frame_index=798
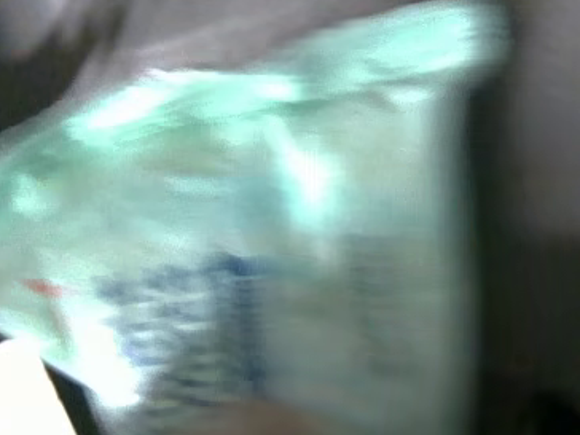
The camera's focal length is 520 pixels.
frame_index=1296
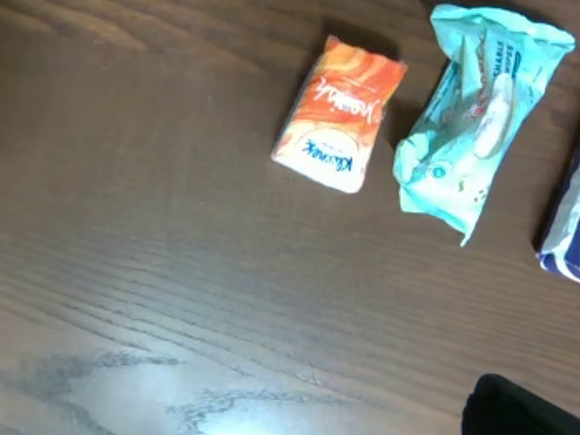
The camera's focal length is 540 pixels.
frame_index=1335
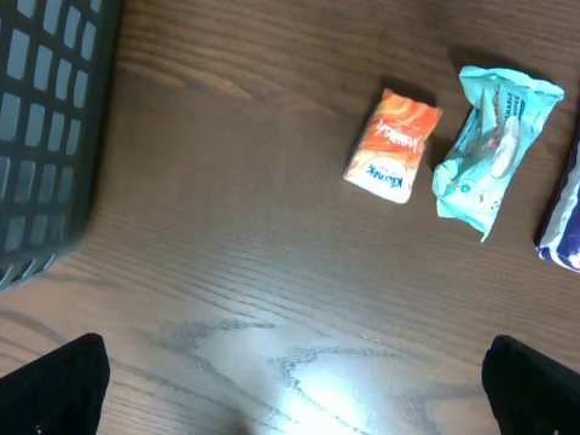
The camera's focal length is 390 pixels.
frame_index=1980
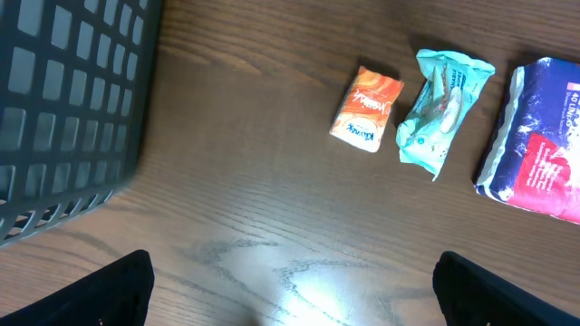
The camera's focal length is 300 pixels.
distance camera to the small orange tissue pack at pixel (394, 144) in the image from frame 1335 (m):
0.284
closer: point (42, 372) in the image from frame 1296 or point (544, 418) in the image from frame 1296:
point (544, 418) in the image from frame 1296
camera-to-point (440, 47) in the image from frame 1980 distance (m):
0.310
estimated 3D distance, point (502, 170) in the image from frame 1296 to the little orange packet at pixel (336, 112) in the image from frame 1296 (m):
0.110
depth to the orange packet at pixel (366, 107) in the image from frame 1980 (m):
0.284
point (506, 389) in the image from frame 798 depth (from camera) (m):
0.084
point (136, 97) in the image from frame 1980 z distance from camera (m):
0.304
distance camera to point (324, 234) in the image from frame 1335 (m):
0.325
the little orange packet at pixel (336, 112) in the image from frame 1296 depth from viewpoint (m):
0.292
